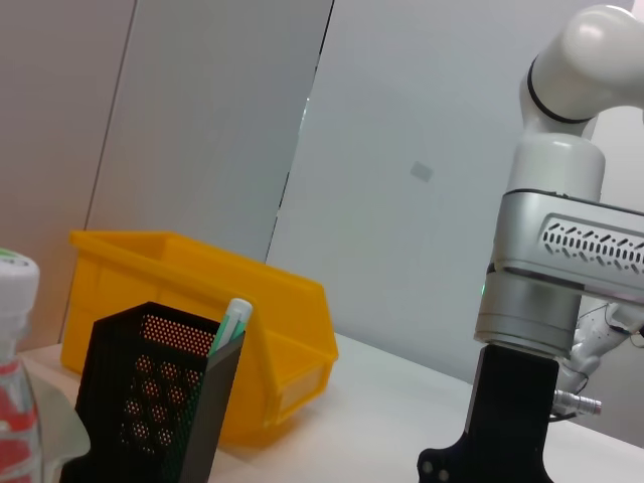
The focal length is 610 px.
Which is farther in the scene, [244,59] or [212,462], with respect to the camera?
[244,59]

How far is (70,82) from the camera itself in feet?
1.69

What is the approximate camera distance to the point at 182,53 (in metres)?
0.63

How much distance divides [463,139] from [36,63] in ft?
1.86

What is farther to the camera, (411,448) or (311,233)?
(311,233)

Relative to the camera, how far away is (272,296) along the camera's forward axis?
593 millimetres

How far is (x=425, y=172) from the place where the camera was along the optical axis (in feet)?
2.88

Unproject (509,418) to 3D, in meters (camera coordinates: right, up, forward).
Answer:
(0.123, -0.110, 0.389)

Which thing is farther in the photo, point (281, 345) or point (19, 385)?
point (281, 345)

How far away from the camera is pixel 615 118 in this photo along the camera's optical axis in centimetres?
229.9

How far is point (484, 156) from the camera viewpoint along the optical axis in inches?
33.52

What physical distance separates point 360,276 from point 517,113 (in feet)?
1.03

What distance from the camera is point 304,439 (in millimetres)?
533

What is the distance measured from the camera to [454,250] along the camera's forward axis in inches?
34.27

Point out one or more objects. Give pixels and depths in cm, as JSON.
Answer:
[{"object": "art knife", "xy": [233, 320], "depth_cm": 39.8}, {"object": "pen holder", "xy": [152, 404], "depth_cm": 34.9}, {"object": "trash can", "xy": [202, 303], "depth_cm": 47.7}]

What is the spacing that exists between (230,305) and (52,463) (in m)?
0.14

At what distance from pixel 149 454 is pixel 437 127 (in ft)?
2.13

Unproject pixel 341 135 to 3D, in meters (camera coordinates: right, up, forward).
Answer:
(0.040, 0.162, 0.913)
